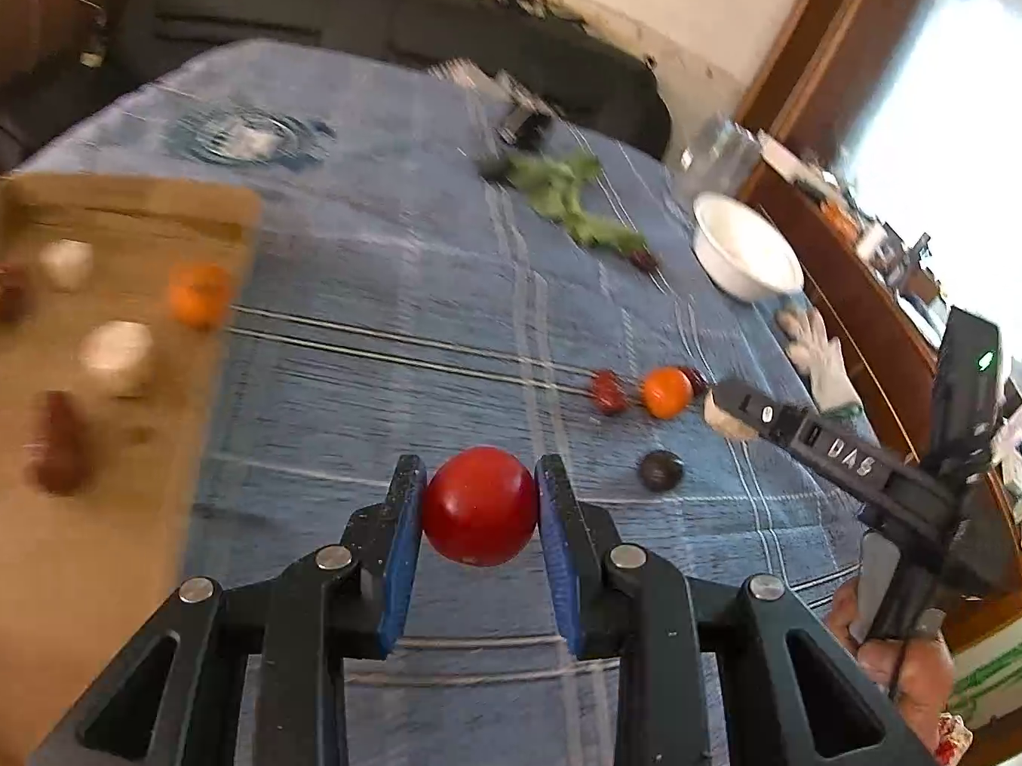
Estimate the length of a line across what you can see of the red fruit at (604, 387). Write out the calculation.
Physical size ≈ 2.7 cm
Edges: (599, 370), (614, 414)
Size in the image = √((614 - 599)² + (414 - 370)²) = 46 px
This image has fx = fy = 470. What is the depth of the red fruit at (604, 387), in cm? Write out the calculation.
Depth = focal length × physical size / size in the image = 470 × 2.7 / 46 = 27.6 cm
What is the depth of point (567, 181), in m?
0.46
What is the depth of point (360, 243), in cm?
27.5
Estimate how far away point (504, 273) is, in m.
0.30
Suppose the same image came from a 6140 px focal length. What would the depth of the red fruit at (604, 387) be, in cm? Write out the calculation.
Depth = focal length × physical size / size in the image = 6140 × 2.7 / 46 = 360.4 cm
